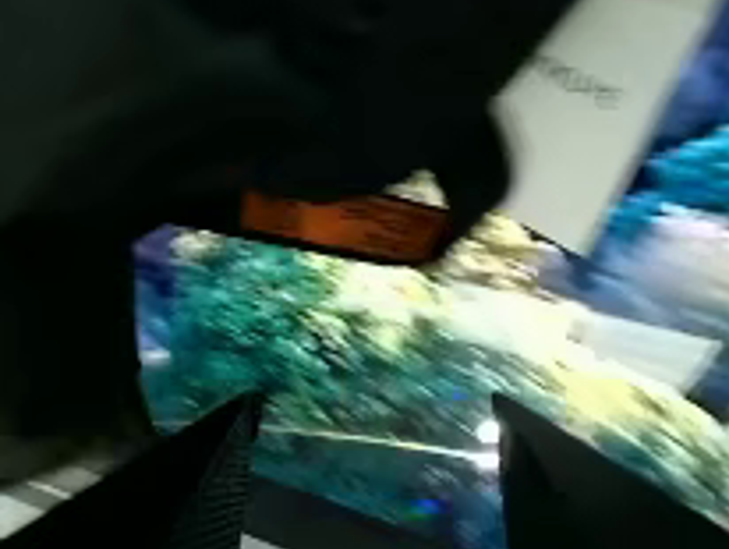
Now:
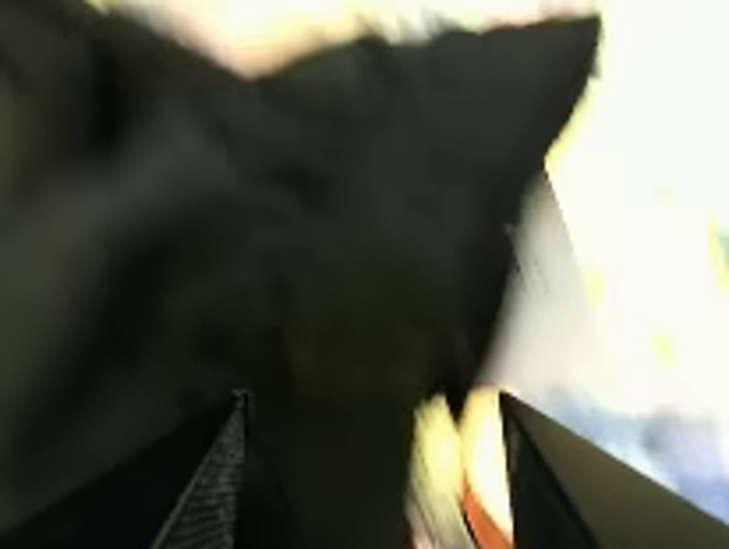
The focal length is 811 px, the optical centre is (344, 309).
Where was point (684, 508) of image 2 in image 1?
on the gripper
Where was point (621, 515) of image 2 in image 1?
on the gripper
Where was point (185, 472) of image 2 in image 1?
on the gripper
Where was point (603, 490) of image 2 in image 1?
on the gripper
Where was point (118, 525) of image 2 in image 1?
on the gripper
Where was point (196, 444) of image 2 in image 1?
on the gripper
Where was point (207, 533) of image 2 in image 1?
on the gripper
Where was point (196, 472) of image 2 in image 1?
on the gripper
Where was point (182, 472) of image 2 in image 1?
on the gripper
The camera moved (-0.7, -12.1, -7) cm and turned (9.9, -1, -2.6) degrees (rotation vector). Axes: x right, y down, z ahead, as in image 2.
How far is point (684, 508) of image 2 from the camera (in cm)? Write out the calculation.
In image 1: it moves with the camera, so can't triangulate
Depth by eye ≈ 11.5 cm
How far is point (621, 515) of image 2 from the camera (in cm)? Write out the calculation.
In image 1: it moves with the camera, so can't triangulate
Depth by eye ≈ 11.2 cm
